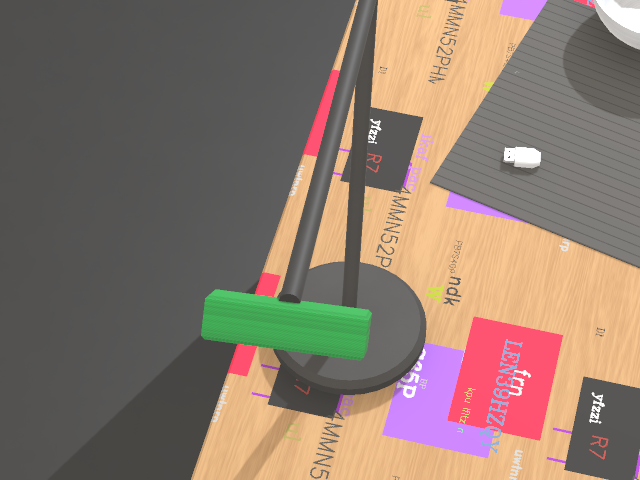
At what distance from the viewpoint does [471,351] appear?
5.052 feet

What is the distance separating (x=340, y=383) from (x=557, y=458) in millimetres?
175

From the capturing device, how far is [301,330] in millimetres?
1059

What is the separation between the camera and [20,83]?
8.573 ft

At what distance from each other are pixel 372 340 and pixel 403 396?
0.050m

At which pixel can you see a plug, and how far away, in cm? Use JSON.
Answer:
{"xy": [522, 157], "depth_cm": 165.3}

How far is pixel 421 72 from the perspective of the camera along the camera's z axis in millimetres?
1724

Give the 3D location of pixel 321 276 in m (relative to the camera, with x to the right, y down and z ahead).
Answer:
(0.001, 0.029, 1.562)

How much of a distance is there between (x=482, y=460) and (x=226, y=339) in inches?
18.24

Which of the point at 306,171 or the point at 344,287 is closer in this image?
the point at 344,287

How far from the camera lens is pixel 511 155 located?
5.433 ft

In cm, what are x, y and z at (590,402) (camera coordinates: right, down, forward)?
(21.0, 12.6, 151.1)

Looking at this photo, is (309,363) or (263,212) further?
(263,212)

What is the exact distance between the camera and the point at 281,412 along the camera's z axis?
59.17 inches

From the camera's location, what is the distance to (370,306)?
1.544 meters

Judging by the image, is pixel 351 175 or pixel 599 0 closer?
pixel 351 175

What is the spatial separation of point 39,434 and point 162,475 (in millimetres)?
156

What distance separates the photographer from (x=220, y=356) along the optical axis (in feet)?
7.685
